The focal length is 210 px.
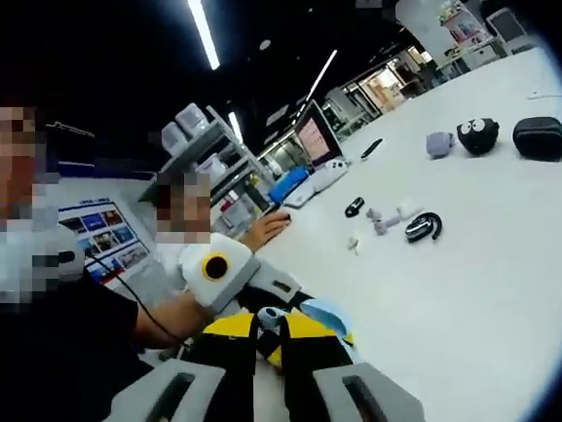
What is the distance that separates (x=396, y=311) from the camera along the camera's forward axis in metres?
0.13

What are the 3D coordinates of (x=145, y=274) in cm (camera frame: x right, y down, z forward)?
(-112.5, 52.2, 138.6)

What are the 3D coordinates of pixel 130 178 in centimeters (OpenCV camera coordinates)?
(-209.4, -47.1, 228.3)

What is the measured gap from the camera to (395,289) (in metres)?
0.15

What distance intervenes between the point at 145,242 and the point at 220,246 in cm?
217.7

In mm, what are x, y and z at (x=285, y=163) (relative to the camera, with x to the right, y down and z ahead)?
(137, -1305, 5527)

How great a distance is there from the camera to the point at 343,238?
0.30m

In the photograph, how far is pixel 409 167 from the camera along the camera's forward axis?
315 millimetres

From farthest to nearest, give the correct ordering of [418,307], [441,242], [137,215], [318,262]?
[137,215], [318,262], [441,242], [418,307]

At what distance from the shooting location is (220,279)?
17.8cm

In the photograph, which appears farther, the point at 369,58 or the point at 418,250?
the point at 369,58

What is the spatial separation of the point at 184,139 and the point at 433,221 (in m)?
2.48

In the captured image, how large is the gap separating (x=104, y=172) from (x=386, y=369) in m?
2.81

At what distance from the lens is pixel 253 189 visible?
1.41 metres

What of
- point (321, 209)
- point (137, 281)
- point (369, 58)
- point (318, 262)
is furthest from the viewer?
point (369, 58)

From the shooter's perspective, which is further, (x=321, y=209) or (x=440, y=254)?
(x=321, y=209)

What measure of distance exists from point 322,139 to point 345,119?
5572 mm

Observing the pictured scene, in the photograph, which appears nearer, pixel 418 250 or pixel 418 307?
pixel 418 307

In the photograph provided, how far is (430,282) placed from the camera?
0.12 m

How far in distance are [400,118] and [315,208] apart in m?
0.60

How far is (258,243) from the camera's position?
59.1 centimetres

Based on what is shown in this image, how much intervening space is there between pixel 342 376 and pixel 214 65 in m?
2.96

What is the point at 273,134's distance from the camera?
566.2 centimetres
